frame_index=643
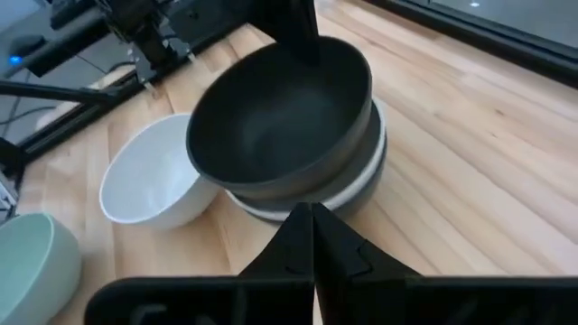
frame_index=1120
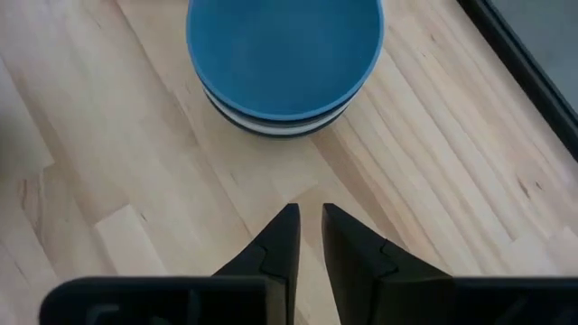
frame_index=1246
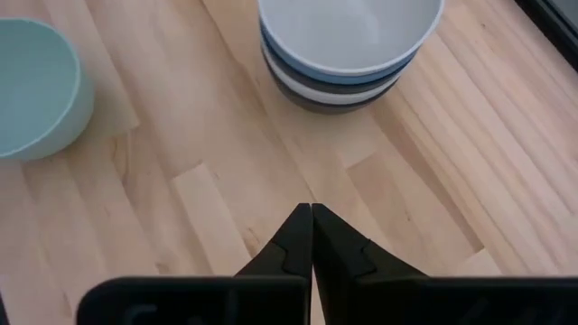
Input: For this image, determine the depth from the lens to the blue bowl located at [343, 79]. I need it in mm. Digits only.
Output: 238
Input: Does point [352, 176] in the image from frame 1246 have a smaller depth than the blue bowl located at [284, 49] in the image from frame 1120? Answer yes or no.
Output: No
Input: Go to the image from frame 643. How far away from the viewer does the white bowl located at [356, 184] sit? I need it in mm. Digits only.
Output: 210
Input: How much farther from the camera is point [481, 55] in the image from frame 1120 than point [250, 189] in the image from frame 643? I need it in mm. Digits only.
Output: 186
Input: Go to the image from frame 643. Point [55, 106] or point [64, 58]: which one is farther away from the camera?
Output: point [64, 58]
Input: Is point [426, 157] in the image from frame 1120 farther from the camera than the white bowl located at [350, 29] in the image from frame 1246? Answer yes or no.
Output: Yes
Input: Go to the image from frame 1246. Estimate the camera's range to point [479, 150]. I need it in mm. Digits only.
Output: 352
